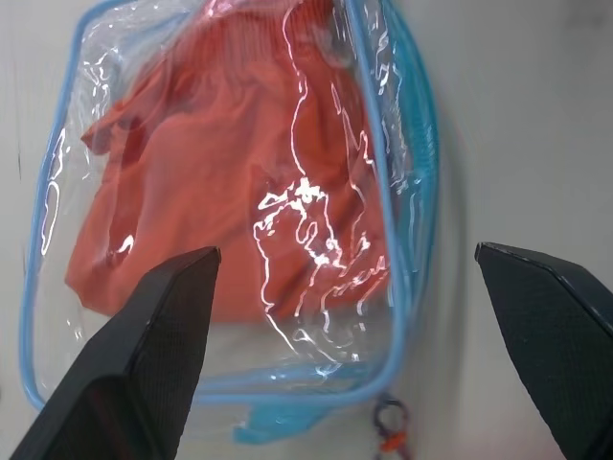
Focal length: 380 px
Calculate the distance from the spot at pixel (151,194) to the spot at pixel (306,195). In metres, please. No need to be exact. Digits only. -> 0.09
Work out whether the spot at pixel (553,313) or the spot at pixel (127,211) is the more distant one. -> spot at pixel (127,211)
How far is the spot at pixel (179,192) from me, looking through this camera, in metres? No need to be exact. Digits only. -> 0.20
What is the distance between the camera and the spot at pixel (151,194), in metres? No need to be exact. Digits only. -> 0.21
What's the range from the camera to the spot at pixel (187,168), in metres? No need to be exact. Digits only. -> 0.20
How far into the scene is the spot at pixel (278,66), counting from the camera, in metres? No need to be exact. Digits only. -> 0.19
